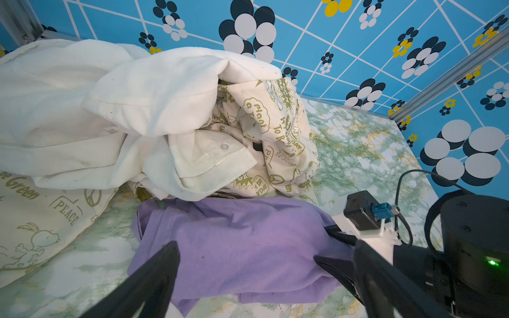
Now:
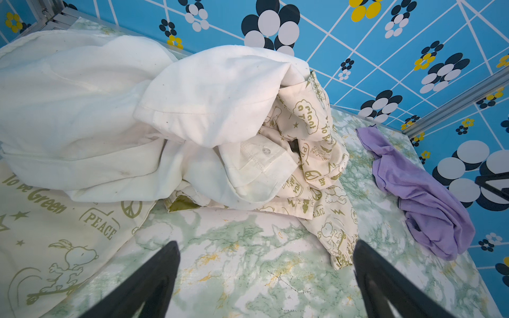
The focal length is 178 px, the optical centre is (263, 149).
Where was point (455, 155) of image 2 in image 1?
[440, 135]
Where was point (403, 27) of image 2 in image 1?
[377, 17]
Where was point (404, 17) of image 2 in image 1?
[376, 7]
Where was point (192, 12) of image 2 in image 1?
[168, 22]
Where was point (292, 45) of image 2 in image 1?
[271, 45]
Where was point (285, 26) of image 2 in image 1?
[262, 28]
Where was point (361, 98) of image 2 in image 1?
[345, 89]
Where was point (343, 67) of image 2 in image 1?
[323, 61]
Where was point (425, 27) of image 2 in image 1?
[398, 15]
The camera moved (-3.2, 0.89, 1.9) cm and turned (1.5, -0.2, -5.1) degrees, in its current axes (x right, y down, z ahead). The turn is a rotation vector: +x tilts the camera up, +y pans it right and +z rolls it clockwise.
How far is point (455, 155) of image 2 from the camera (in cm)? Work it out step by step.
Same point in image 1: (440, 135)
Lens distortion: small
With the camera's turn undone = (440, 135) rotated by (-1.5, 0.2, 5.1) degrees = (441, 155)
Parallax in x = 441 - 455 = -14 px
Pixels from centre = 441 - 263 = 178 px
Depth = (focal length * move right - pixels from centre * move ahead) / parallax = (178 * (-3.2) - 178 * 1.9) / (-14) = (-569.6 - 338.2) / (-14) = -907.8 / (-14) = 64.8 cm
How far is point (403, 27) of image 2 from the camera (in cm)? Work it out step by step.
Same point in image 1: (377, 17)
Lens distortion: small, but non-square pixels can throw off triangulation
Depth ~ 46.3 cm
